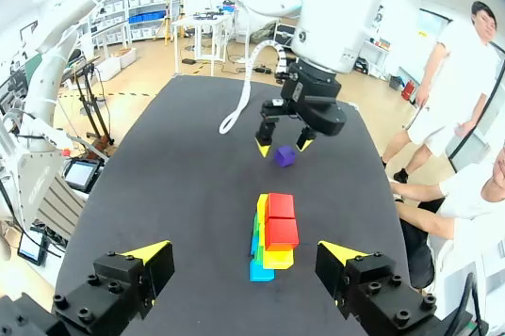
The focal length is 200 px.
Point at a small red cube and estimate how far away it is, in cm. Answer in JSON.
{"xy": [280, 229], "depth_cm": 20.4}
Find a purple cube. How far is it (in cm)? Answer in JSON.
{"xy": [285, 157], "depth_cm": 39.3}
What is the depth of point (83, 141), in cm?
61.2
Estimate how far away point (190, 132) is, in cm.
44.5
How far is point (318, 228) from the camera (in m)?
0.334
